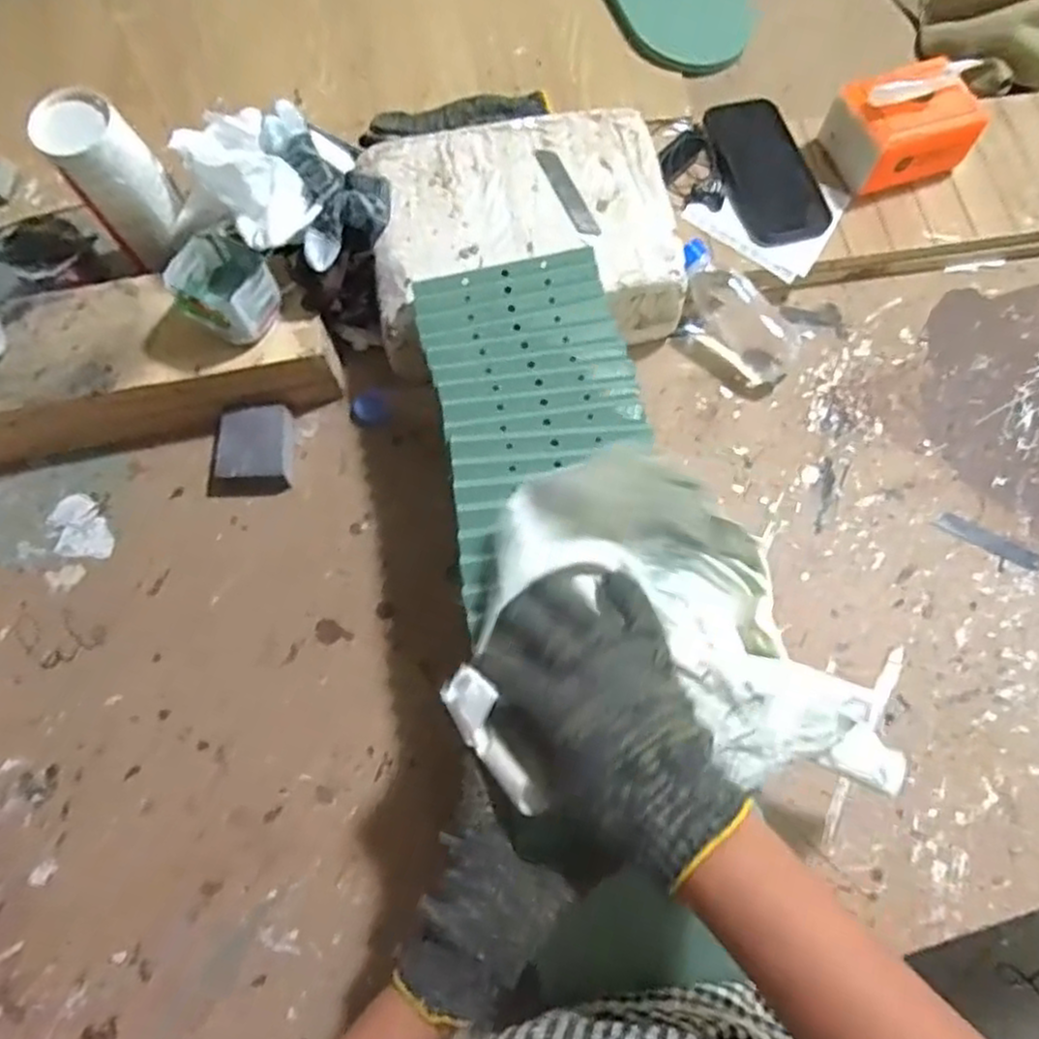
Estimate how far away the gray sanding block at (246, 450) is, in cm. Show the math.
Opposite edges: (251, 406), (251, 495)
True size across the view: about 7.6 cm
Apparent size = 495 - 406 = 89 px
Focal length: about 740 px
Depth = focal length * true size / apparent size = 740 * 7.6 / 89 = 63.2 cm
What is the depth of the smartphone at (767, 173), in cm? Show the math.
Opposite edges: (733, 102), (796, 242)
True size across the view: about 15.0 cm
Apparent size = sqrt((796 - 733)^2 + (242 - 102)^2) = 154 px
Depth = focal length * true size / apparent size = 740 * 15.0 / 154 = 72.1 cm
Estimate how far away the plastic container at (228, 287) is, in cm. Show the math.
Opposite edges: (177, 251), (275, 319)
True size across the view: about 9.3 cm
Apparent size = sqrt((275 - 177)^2 + (319 - 251)^2) = 119 px
Depth = focal length * true size / apparent size = 740 * 9.3 / 119 = 57.8 cm
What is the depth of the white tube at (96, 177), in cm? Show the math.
Opposite edges: (39, 100), (172, 254)
True size across the view: about 16.5 cm
Apparent size = sqrt((172 - 39)^2 + (254 - 100)^2) = 203 px
Depth = focal length * true size / apparent size = 740 * 16.5 / 203 = 60.1 cm
